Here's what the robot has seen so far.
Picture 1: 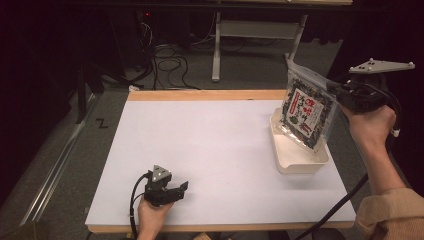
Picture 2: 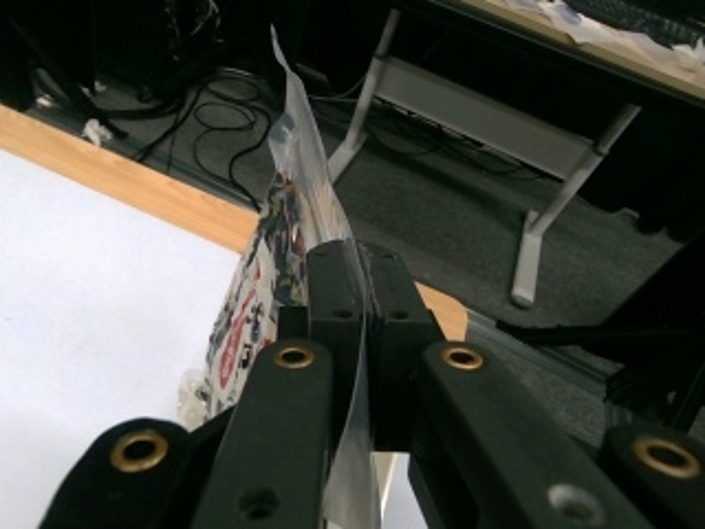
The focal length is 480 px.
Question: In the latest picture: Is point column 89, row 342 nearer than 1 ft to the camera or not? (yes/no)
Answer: no

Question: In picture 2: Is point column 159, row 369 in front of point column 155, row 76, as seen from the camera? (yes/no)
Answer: yes

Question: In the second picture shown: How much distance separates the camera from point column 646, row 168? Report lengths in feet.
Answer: 6.0

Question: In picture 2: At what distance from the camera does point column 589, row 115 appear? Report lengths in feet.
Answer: 4.9

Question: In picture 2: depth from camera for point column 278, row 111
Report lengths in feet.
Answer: 6.0

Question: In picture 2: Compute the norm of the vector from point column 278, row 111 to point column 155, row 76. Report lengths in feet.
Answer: 1.5

